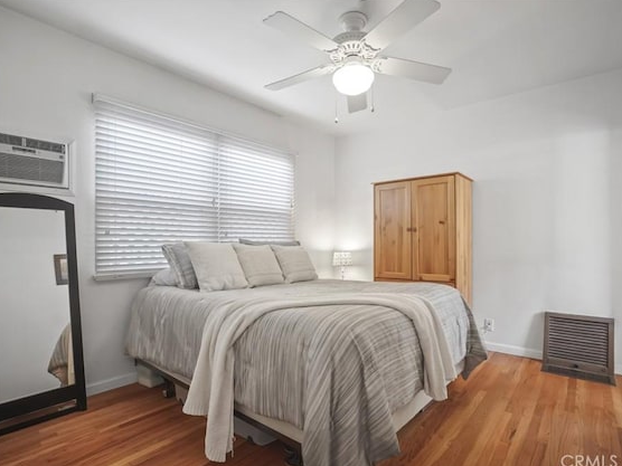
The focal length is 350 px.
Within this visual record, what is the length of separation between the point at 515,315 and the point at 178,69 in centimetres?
389

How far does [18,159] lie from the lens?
2.28 metres

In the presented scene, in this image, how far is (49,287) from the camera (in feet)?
7.62

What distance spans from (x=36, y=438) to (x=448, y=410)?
246 cm

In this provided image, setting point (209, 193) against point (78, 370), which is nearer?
point (78, 370)

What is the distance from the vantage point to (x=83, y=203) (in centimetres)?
258

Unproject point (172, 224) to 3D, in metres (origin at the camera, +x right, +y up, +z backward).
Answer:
(-1.21, 0.08, -3.08)

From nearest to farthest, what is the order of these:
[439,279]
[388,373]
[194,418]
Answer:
[388,373] < [194,418] < [439,279]

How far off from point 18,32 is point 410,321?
3067 millimetres

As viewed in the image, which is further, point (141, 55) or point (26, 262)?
point (141, 55)

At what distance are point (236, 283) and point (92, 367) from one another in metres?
1.20

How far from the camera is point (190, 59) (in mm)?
2843

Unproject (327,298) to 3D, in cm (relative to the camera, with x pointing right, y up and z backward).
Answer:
(9, -38, -198)

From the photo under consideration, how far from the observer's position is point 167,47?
2668mm

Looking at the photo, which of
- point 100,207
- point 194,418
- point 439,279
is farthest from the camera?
point 439,279

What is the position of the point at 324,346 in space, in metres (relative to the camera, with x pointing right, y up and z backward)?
(0.06, -0.48, -1.46)

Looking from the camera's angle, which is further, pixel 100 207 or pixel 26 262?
pixel 100 207

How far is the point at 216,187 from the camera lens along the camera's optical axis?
345cm

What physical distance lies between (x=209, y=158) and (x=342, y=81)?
175 cm

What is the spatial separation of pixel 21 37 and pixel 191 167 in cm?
139

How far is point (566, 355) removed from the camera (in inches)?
119

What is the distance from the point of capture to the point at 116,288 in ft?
8.99

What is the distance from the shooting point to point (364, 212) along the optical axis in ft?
15.3
